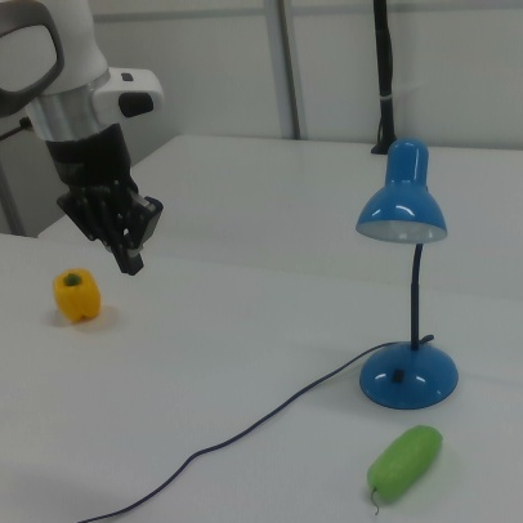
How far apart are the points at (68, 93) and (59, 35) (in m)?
0.053
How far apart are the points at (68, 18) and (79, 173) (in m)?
0.149
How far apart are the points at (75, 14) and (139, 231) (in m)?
0.223
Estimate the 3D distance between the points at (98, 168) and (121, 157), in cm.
2.9
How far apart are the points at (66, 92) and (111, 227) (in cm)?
16.2
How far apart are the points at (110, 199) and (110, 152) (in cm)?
5.7
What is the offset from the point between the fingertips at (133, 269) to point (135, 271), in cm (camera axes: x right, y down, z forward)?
0.6, 0.2, -1.3
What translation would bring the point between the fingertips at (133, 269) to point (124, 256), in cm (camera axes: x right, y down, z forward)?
-0.5, -1.3, -2.6
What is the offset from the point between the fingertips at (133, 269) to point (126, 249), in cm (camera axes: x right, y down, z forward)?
0.1, -2.1, -3.9
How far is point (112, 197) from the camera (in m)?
0.812
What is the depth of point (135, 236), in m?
0.832
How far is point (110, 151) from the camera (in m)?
0.776
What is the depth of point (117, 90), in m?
0.742
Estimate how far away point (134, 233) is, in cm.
83.1
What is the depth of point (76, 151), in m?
0.760
